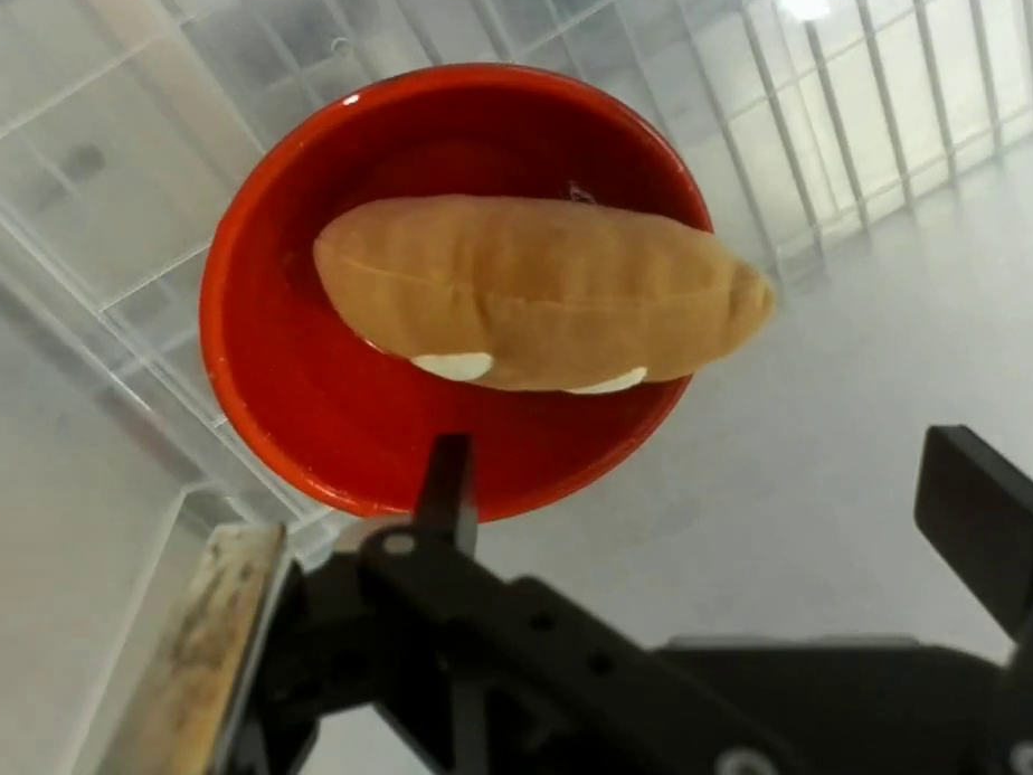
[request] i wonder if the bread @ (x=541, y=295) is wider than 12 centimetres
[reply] no
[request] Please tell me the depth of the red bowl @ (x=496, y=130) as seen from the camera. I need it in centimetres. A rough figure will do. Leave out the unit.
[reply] 25
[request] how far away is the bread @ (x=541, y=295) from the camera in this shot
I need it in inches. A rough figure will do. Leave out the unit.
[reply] 9
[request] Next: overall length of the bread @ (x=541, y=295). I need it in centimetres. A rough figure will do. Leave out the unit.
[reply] 14
